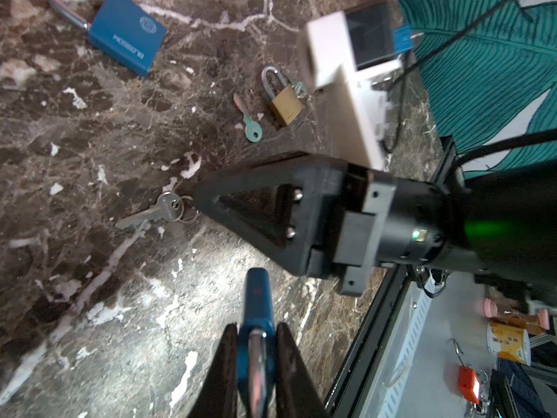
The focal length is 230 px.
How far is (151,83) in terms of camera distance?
0.503ft

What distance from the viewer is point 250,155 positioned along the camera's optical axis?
0.676ft

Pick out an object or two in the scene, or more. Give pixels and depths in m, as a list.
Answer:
- padlock (256, 300): 0.091 m
- silver key (152, 215): 0.146 m

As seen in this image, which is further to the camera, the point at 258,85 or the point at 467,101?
the point at 467,101

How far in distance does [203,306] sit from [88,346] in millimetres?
68

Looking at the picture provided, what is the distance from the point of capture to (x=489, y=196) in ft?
0.422

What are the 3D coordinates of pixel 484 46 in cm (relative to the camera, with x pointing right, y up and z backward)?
(41.3, 30.9, -50.9)

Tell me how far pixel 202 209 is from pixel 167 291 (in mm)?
58

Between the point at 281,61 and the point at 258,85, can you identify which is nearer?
the point at 258,85

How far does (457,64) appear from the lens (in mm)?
546

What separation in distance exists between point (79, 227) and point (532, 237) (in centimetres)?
21.7

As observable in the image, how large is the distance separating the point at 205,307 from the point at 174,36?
0.191m

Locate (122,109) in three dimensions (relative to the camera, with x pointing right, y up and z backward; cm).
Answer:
(-10.1, 6.0, -14.0)

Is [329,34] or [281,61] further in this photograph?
[281,61]

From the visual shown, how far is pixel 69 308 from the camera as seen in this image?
116 mm

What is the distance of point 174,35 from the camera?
16.7cm

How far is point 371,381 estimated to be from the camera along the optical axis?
0.976ft

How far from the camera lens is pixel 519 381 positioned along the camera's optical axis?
1.096 meters
